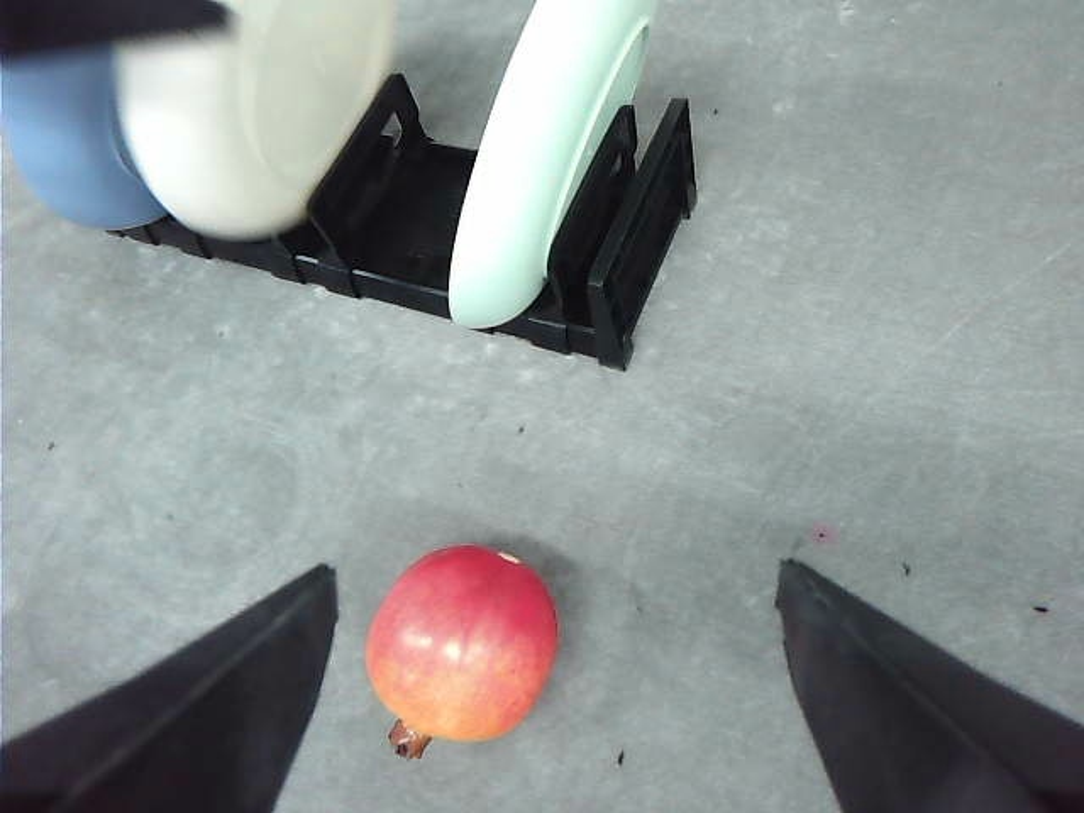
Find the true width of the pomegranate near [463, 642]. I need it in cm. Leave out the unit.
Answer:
8.1
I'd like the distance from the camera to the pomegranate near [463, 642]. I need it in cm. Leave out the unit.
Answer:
29.7
